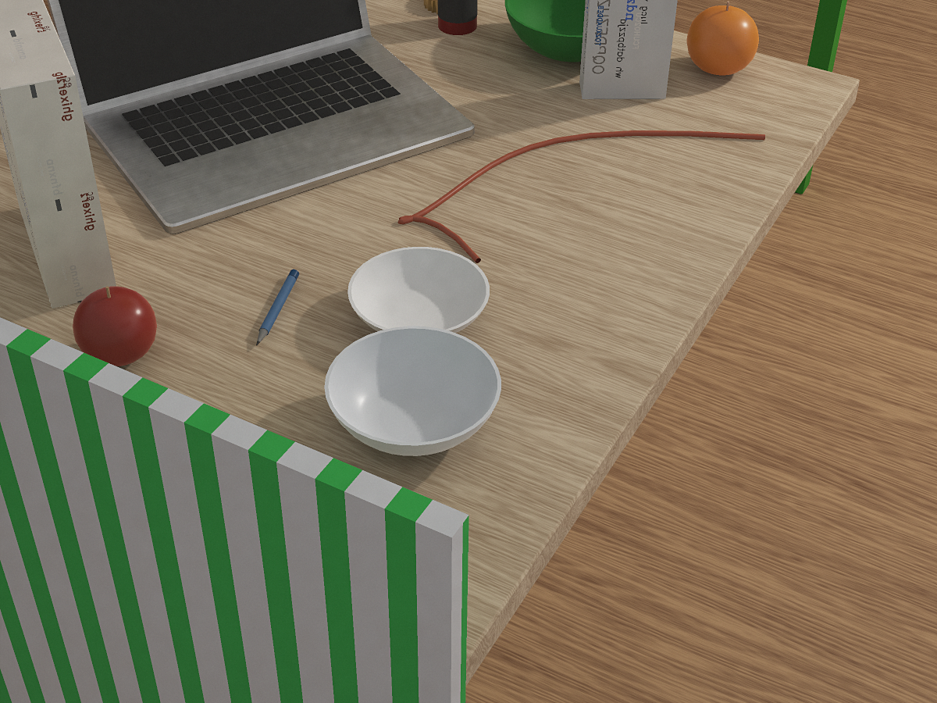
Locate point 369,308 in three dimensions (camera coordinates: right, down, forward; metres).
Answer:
(-0.085, -0.036, 1.200)

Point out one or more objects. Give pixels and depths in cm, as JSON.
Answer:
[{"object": "bowl", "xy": [412, 390], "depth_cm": 113.0}]

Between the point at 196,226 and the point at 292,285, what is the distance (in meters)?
0.133

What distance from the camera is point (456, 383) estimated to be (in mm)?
1126

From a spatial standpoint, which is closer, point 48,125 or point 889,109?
point 48,125

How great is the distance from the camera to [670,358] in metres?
1.171

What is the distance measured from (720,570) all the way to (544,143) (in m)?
0.894

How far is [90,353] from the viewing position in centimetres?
112.5

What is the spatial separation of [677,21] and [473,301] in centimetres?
231.1

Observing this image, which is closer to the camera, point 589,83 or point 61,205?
point 61,205

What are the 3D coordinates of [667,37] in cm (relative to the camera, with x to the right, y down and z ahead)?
(20.4, -32.2, 143.5)

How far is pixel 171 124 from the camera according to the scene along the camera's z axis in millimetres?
1410

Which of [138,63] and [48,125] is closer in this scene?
[48,125]

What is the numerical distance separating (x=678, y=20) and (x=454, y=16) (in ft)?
6.204

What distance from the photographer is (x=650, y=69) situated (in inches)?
57.44

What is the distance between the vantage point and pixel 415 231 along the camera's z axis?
1.300 m

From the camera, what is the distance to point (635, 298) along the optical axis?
1.229 meters

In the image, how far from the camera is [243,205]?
1313mm
